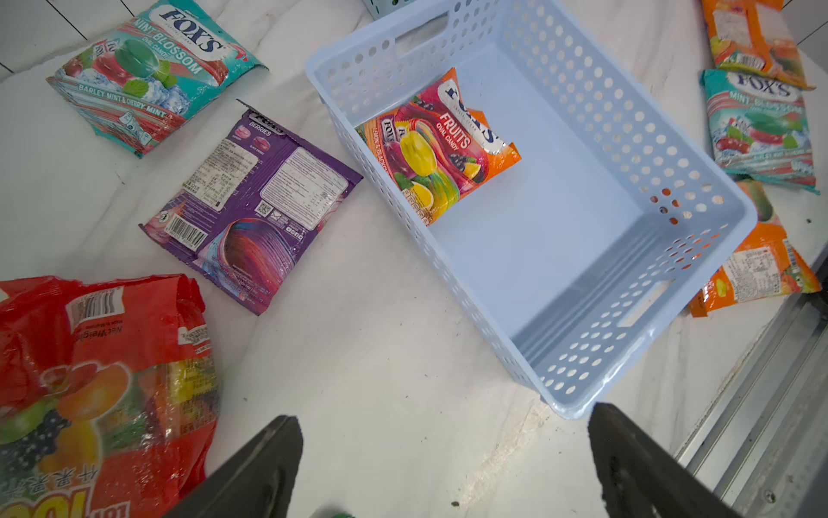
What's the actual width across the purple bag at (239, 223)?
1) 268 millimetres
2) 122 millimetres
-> 2)
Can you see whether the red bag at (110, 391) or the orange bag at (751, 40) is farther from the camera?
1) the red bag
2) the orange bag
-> 2)
